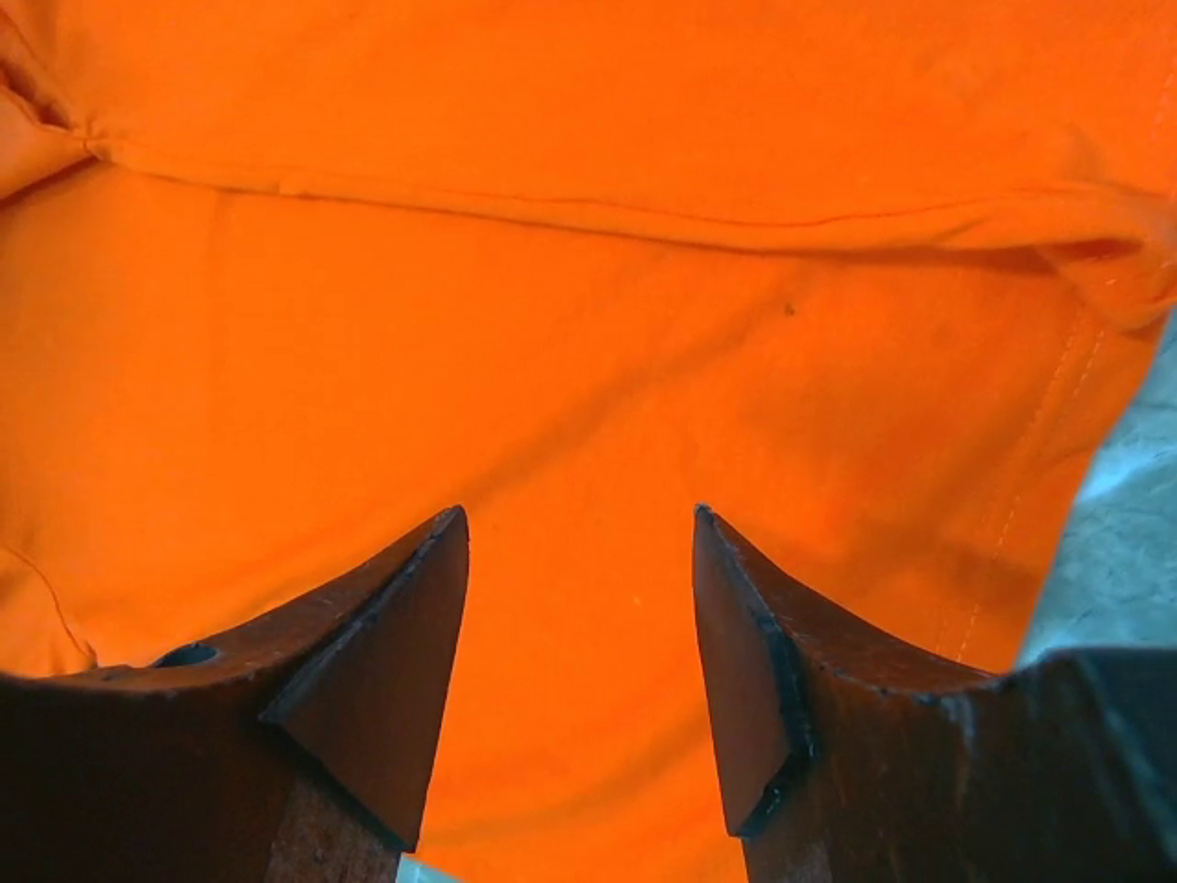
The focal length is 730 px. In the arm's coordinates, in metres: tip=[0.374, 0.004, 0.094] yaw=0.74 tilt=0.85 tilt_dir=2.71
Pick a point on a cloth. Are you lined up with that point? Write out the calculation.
Cloth: pixel (578, 271)
Where the gripper would land if lowered straight down: (693, 471)
Error right in the picture: about -0.038 m
Error up in the picture: about 0.062 m
Picture right, in the arm's axes = (cos(yaw), sin(yaw)) = (cos(0.74), sin(0.74)) = (0.738, 0.674)
Picture up, in the arm's axes = (-sin(yaw), cos(yaw)) = (-0.674, 0.738)
Move = error right * picture right + error up * picture up = -0.038 * (0.738, 0.674) + 0.062 * (-0.674, 0.738) = (-0.070, 0.020) m
Goal = tip + move = (0.374, 0.004) + (-0.070, 0.020) = (0.304, 0.024) m
Distance to move = sqrt((-0.070)^2 + 0.020^2) = 0.073 m
Lined up (within 0.02 m)? 0.073 >= 0.02, so no
